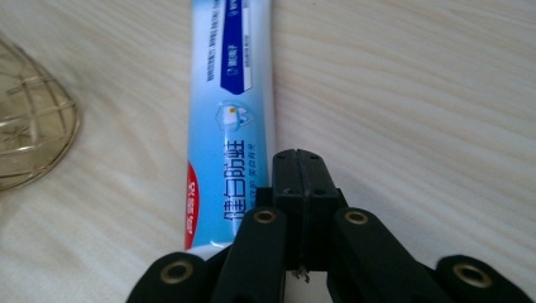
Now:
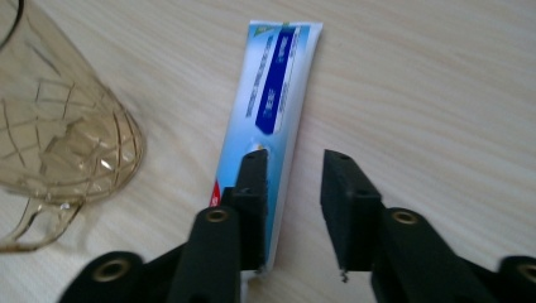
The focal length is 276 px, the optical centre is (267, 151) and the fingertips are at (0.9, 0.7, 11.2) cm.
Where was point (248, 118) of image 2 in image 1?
[210, 81]
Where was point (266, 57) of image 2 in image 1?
[217, 15]
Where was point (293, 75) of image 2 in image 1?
[253, 25]
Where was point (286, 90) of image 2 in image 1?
[248, 43]
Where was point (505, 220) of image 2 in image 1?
[505, 201]
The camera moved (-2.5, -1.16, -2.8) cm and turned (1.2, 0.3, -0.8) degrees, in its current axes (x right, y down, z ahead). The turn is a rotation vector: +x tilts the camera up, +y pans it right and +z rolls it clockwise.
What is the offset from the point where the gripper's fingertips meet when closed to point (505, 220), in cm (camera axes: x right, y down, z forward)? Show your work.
In image 1: (505, 201)
Lens distortion: small
Without the rotation = (505, 201) rotated by (-1.2, -0.3, 0.8) degrees = (503, 210)
Shift in y = 210 - 220 = -10 px
Pixels from centre = 210 - 151 = 59 px
Depth = (focal length · move down - pixels from centre · move ahead) / shift = (276 · (-1.16) - 59 · (-2.8)) / (-10) = (-320.16 - (-165.2)) / (-10) = -154.96 / (-10) = 15.5 cm
Right of the camera = (x - centre x) · depth / focal length = (505 - 267) · 15.5 / 276 = 13.4 cm
Down from the camera = (y - centre y) · depth / focal length = (220 - 151) · 15.5 / 276 = 3.9 cm
From the fingertips = (right, down, depth) - fingertips = (13.4, 3.9, 15.5) - (0.9, 0.7, 11.2) = (12.5, 3.2, 4.3) cm
If I closed now, would that point be between the fingertips? no
